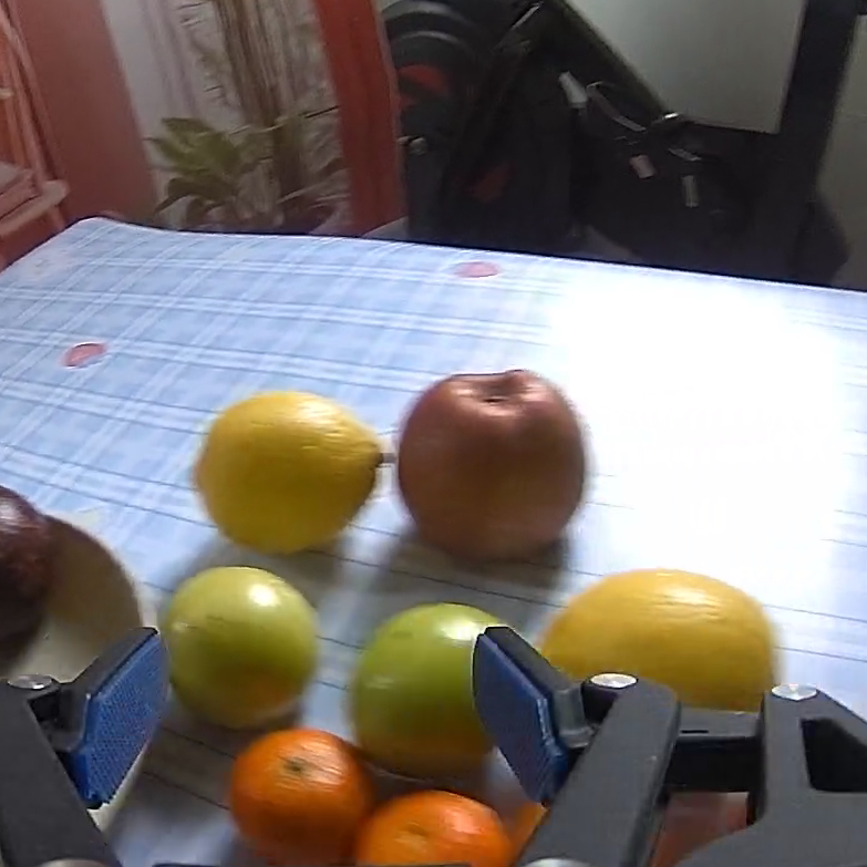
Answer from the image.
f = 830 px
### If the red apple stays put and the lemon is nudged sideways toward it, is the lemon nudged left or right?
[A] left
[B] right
B

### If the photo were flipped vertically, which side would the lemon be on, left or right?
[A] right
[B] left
B

